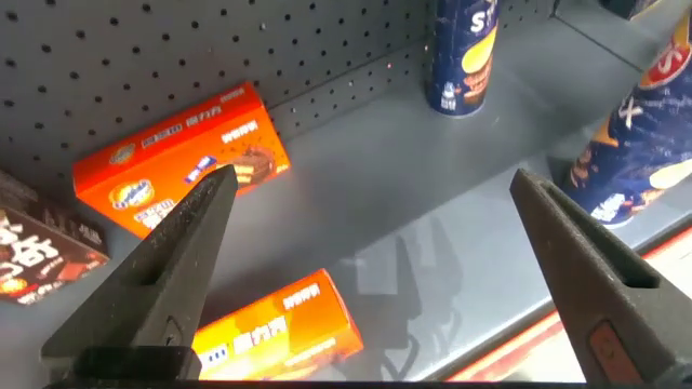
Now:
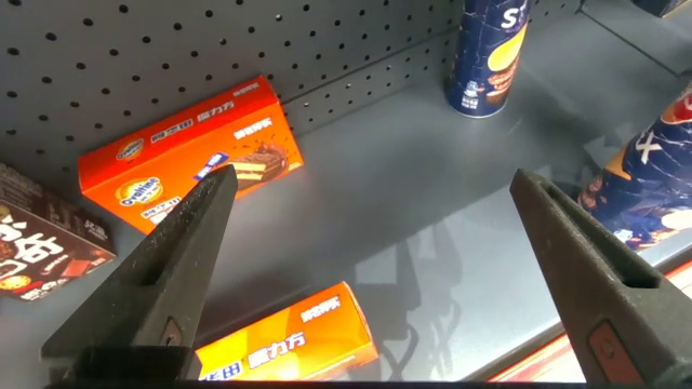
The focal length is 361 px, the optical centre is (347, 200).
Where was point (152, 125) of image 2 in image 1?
[143, 131]
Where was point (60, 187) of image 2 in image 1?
[55, 193]
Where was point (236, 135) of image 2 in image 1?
[223, 139]
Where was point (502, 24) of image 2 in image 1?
[471, 28]
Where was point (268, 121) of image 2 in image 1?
[254, 124]
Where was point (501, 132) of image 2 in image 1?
[481, 129]
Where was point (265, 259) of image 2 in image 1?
[254, 258]
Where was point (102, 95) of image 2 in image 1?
[94, 103]
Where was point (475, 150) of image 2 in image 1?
[455, 149]
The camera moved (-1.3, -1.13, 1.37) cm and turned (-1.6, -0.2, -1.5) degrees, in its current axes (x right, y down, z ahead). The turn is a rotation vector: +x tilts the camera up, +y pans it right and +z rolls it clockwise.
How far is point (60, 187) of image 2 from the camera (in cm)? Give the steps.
In image 1: (55, 193)
Lens distortion: small
Corrected for the turn = (55, 193) rotated by (1.6, 0.2, 1.5) degrees = (57, 175)
Parallax in y = 175 − 187 = -12 px
Pixels from centre = 175 − 200 = -25 px
Depth = (focal length × move down − pixels from centre × move ahead) / parallax = (361 × (-1.13) − (-25) × 1.37) / (-12) = (-407.93 − (-34.25)) / (-12) = -373.68 / (-12) = 31.1 cm
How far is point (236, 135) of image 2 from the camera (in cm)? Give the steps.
In image 1: (223, 139)
Lens distortion: small
Corrected for the turn = (223, 139) rotated by (1.6, 0.2, 1.5) degrees = (226, 125)
Parallax in x = 226 − 236 = -10 px
Pixels from centre = 226 − 347 = -121 px
Depth = (focal length × move right − pixels from centre × move ahead) / parallax = (361 × (-1.3) − (-121) × 1.37) / (-10) = (-469.3 − (-165.77)) / (-10) = -303.53 / (-10) = 30.4 cm
